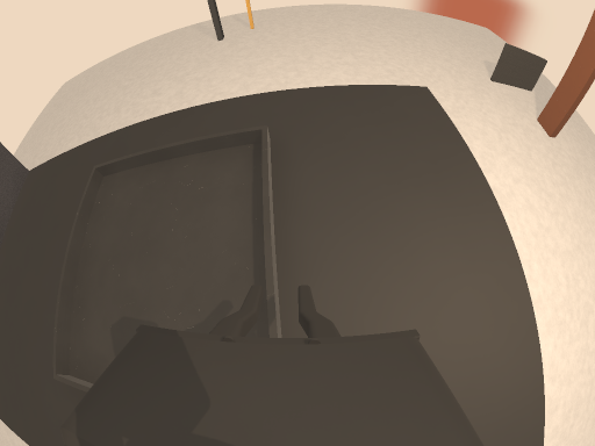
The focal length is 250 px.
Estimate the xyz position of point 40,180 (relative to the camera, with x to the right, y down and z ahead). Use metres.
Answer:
(-0.544, -0.090, 0.328)

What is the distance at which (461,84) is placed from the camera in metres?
1.80

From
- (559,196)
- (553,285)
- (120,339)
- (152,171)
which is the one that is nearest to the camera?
(120,339)

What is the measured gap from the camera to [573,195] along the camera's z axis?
46.39 inches

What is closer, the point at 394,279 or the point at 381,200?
the point at 394,279

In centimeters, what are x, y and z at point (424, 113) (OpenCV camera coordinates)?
(18.6, -16.0, 31.2)

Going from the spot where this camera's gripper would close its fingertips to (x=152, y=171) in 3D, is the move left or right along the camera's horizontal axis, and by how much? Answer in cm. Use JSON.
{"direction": "left", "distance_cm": 17.8}

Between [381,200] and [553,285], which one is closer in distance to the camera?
[381,200]

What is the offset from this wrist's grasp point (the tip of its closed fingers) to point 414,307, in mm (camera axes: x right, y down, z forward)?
(113, 30, 41)

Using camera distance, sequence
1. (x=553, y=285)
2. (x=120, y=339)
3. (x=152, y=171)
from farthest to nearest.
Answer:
1. (x=553, y=285)
2. (x=152, y=171)
3. (x=120, y=339)

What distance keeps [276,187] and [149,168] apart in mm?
180

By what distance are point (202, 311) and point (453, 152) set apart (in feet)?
1.12

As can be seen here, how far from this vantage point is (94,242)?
245 mm

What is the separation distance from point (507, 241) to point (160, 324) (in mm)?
372

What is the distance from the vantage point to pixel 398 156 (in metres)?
0.28

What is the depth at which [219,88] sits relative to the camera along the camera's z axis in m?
1.86

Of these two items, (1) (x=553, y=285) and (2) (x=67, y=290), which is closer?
(2) (x=67, y=290)

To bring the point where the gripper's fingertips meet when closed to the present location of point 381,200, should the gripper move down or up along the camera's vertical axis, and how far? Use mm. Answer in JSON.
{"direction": "up", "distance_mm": 67}

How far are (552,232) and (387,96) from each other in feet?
5.77

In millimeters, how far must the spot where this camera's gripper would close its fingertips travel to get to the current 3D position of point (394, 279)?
112

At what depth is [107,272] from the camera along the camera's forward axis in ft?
0.74

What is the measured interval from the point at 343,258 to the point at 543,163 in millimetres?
2343

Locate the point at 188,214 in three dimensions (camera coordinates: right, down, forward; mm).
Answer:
(-116, -9, 252)

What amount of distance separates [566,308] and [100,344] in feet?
6.58

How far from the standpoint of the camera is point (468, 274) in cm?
20.4

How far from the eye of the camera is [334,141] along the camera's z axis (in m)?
0.29

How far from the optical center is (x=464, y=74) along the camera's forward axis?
1893 millimetres
